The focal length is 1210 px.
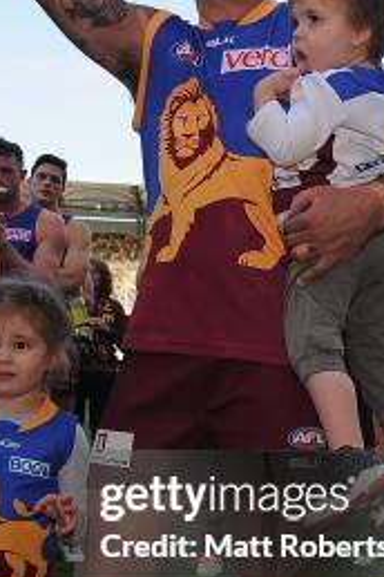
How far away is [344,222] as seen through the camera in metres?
2.64

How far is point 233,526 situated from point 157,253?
68 cm

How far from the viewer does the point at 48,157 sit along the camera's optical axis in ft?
27.4

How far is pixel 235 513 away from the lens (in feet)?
9.25

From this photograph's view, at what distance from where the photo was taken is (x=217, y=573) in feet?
23.0

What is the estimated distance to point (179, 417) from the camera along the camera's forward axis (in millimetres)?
2861

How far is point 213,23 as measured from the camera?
3085mm

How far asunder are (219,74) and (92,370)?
666 cm

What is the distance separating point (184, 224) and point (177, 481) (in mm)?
614

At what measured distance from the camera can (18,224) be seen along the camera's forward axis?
6.93 m

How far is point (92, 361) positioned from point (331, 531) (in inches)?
270

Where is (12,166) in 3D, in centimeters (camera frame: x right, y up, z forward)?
(-102, 69, 680)

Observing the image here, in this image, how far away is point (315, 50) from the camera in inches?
109

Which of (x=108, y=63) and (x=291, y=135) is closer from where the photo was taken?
(x=291, y=135)

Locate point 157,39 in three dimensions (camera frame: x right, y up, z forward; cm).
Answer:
(-9, 63, 304)

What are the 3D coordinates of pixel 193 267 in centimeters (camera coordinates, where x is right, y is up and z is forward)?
(0, 5, 288)

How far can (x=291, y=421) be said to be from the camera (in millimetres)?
2809

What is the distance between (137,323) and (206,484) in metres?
0.43

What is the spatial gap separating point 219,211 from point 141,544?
0.82m
